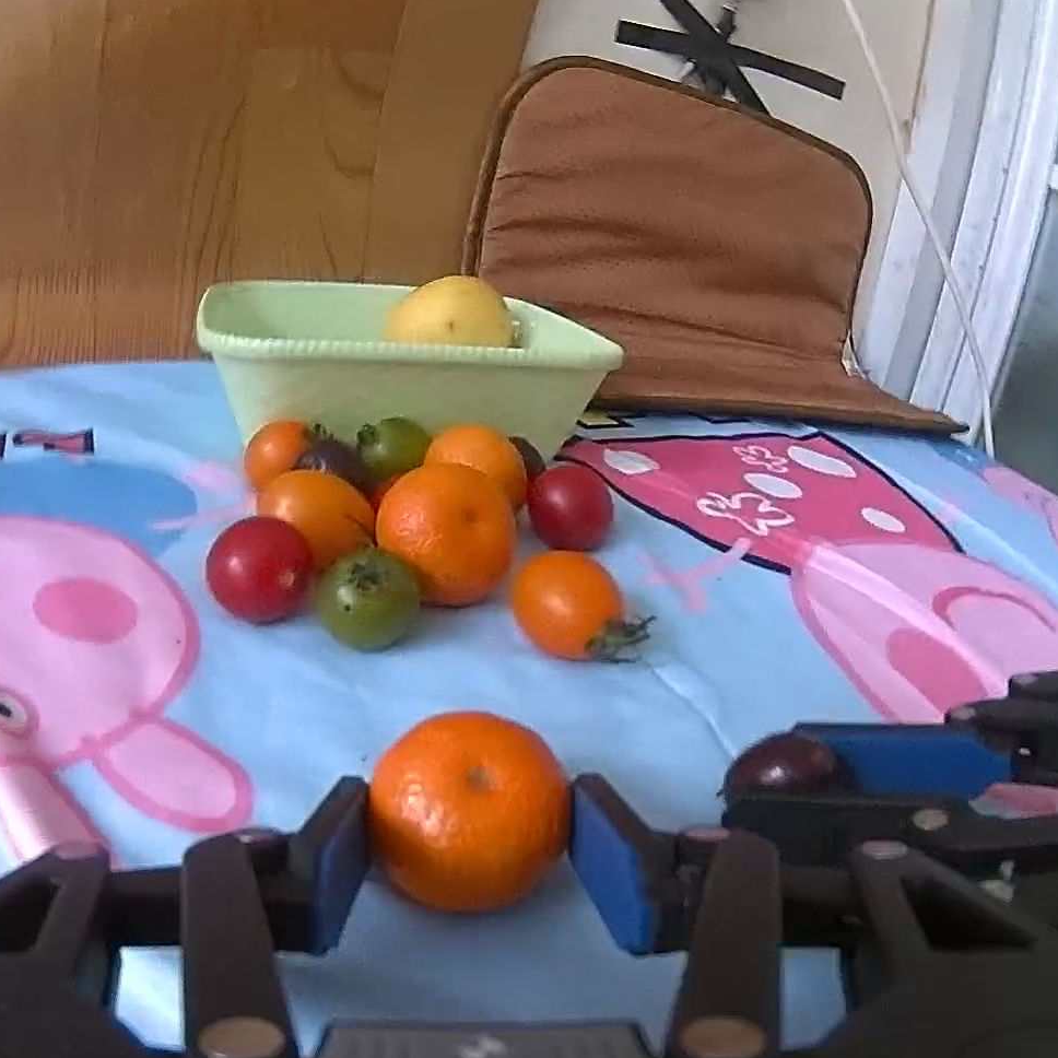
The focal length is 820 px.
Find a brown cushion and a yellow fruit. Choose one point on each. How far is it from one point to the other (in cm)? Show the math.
Brown cushion: at (682, 224), depth ~ 54.8 cm
Yellow fruit: at (458, 308), depth ~ 37.7 cm
Difference across the image ~ 21.4 cm
Depth difference = 54.8 - 37.7 = 17.1 cm
Total distance = sqrt(difference across the image**2 + depth difference**2) = sqrt(21.4**2 + 17.1**2) = 27.4 cm
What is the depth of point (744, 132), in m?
0.53
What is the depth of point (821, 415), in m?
0.47
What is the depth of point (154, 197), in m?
0.42
